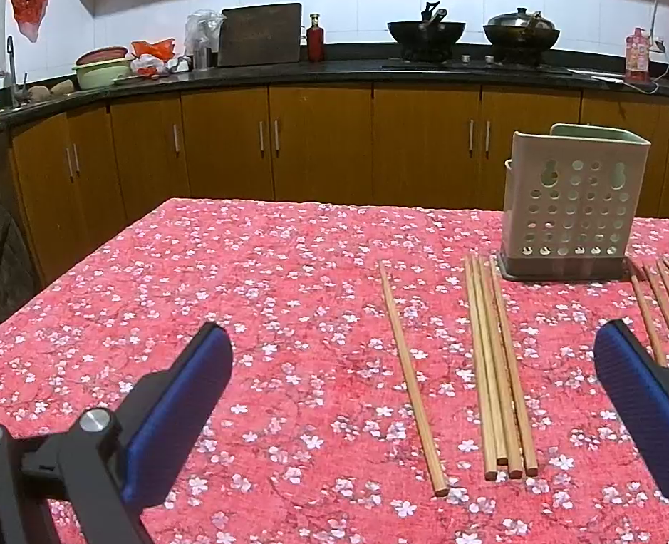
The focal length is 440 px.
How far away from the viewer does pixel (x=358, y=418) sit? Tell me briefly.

About 0.264 m.

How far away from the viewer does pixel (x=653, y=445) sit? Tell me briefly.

About 0.073 m.

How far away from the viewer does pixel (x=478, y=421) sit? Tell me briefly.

About 0.252 m.

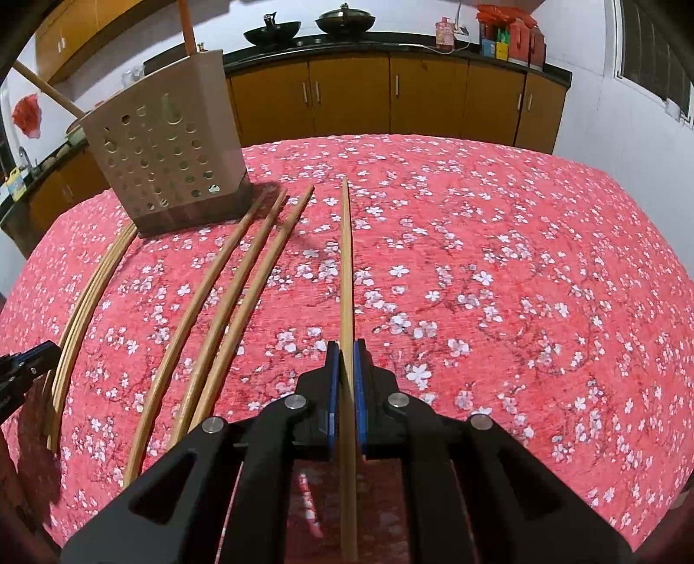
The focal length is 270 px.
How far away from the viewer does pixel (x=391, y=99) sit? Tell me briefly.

About 1.070 m.

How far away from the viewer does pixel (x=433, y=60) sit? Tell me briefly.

About 0.900 m.

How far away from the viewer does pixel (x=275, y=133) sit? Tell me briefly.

About 1.164 m.

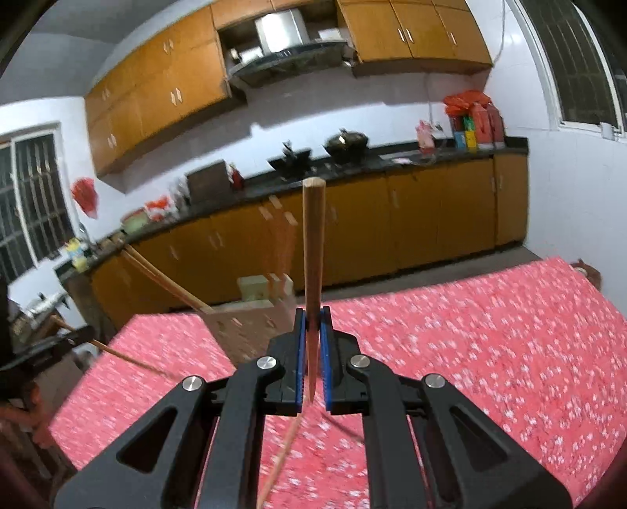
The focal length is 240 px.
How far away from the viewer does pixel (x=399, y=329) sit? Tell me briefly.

About 0.373 m.

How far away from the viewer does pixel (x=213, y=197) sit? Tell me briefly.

About 1.909 m.

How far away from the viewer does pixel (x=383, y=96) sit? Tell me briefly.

About 1.575 m.

